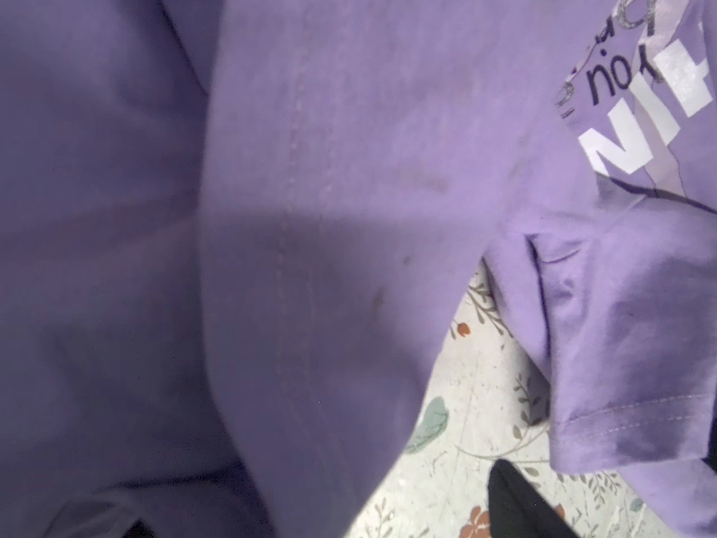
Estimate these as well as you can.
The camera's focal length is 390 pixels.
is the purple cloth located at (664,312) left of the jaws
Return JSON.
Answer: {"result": false}
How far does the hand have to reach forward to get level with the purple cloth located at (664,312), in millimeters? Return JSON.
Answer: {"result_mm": 69}
